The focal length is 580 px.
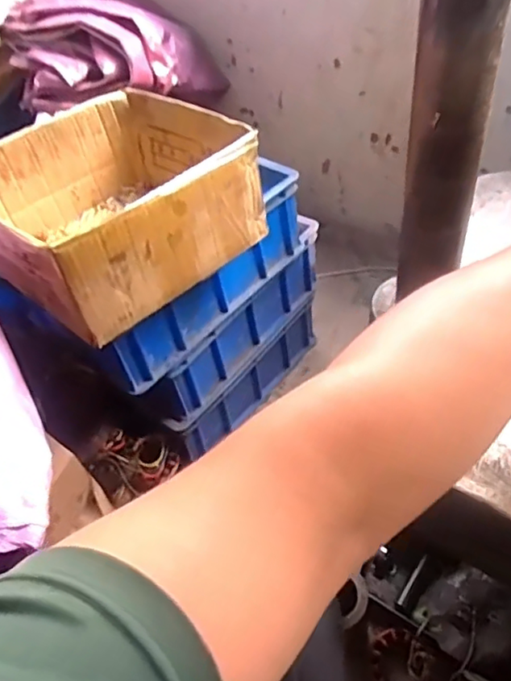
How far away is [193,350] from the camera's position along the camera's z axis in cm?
87.9

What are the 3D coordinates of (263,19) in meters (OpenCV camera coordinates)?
(0.017, -0.667, 1.211)

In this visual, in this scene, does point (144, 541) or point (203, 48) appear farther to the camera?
point (203, 48)

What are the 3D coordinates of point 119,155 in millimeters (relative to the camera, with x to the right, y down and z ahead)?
(-201, -277, 878)

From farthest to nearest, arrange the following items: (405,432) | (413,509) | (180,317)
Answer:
(180,317), (413,509), (405,432)

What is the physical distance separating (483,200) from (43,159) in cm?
59.5

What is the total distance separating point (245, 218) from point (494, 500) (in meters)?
0.436

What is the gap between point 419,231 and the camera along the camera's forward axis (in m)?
0.567

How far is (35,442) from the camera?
1.773ft

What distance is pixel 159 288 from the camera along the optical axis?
69.0 centimetres

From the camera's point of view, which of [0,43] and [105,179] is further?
[0,43]

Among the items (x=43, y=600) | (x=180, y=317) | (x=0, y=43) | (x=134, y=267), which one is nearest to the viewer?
(x=43, y=600)

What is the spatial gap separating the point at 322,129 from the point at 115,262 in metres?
0.813

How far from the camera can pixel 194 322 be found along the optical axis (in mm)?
859

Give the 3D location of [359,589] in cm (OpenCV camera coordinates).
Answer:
(13.6, 32.2, 75.3)

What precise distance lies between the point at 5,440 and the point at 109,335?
18.0cm

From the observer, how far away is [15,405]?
0.553 metres

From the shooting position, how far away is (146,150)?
34.71 inches

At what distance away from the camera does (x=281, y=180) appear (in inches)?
34.31

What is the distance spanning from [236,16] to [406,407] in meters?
1.222

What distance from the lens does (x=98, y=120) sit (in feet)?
2.766

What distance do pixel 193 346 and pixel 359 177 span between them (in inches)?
27.98

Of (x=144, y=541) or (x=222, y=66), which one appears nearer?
(x=144, y=541)
